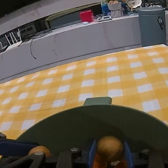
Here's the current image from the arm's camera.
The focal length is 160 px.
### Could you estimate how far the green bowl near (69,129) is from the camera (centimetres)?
The depth is 19.5 cm.

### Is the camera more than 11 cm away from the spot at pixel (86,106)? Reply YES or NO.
YES

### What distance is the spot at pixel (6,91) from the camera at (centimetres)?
Approximately 50.5 cm.

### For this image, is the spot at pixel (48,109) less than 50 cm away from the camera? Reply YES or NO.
YES

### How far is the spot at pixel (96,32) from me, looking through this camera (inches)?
That's 62.6 in.

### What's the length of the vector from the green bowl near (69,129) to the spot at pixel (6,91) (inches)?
It comes to 15.5 in.

